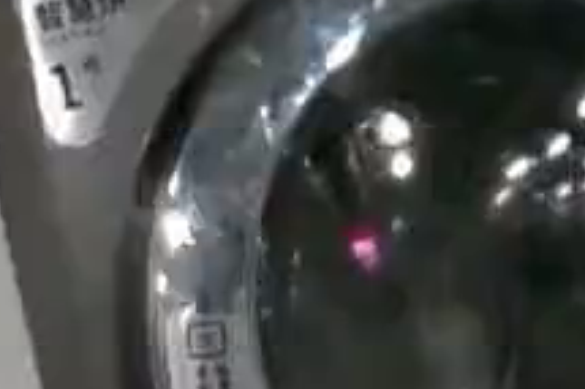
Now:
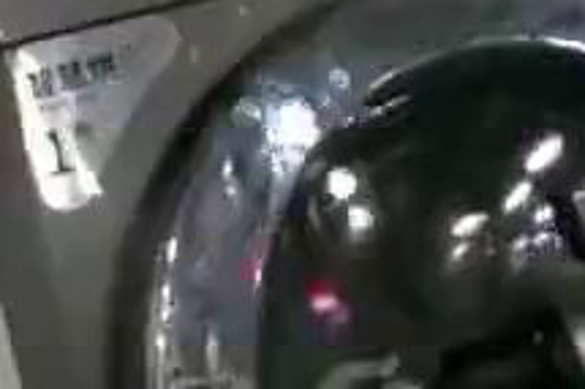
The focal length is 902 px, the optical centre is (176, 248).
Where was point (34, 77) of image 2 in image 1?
[42, 9]
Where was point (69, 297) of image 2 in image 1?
[76, 236]
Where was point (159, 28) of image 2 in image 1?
out of view
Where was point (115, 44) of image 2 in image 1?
out of view
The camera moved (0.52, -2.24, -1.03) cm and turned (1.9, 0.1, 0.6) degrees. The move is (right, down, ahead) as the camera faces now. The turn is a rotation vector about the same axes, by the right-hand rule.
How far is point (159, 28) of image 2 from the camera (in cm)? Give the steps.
Same point in image 1: out of view, so can't triangulate
Estimated depth ≈ 66.4 cm
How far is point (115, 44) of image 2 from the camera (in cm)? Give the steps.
Same point in image 1: out of view, so can't triangulate
Estimated depth ≈ 66.0 cm
